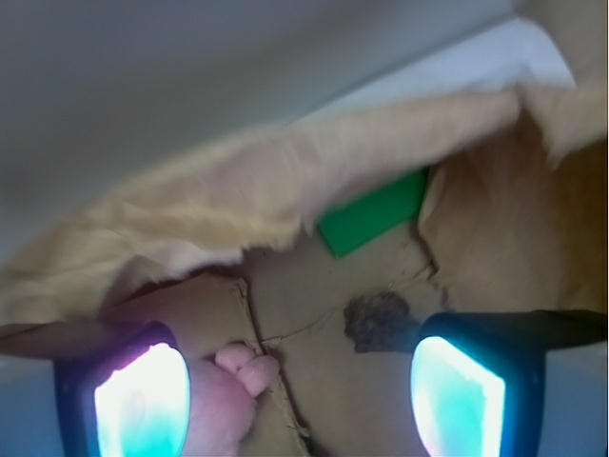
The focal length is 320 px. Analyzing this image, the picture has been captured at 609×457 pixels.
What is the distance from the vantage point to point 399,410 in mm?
164

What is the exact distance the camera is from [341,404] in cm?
16.6
